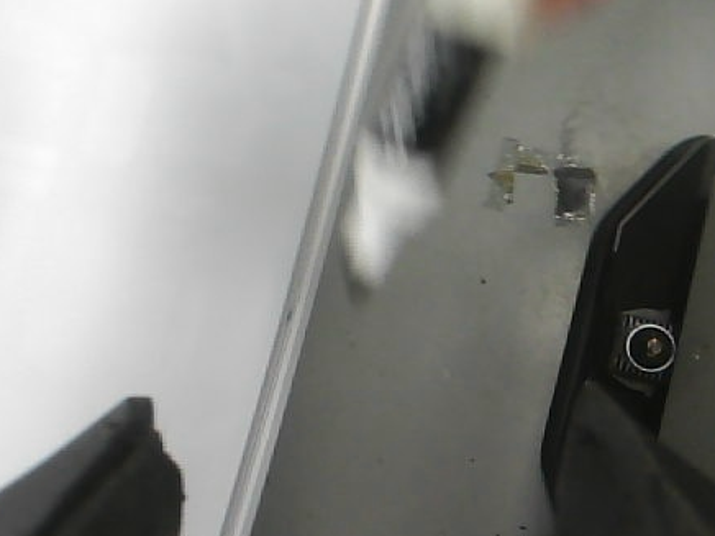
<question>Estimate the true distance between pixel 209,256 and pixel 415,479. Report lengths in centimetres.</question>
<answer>75.8 centimeters</answer>
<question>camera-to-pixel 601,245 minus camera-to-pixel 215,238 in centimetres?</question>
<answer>65.1 centimeters</answer>
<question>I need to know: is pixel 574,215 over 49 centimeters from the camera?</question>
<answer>Yes</answer>
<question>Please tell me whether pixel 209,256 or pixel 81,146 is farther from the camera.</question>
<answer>Pixel 209,256</answer>
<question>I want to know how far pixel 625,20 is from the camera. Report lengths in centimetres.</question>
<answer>106.0 centimeters</answer>
